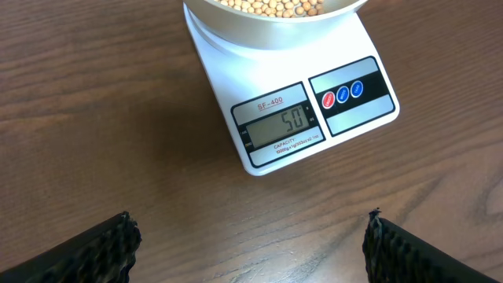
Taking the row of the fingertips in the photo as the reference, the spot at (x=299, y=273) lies below it.
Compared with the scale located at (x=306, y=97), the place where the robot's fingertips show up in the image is lower.
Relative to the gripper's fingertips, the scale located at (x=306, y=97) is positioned 4.6 cm right, 1.0 cm up and 14.4 cm forward.
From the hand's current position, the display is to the right.
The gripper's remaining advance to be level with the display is 13.1 cm.
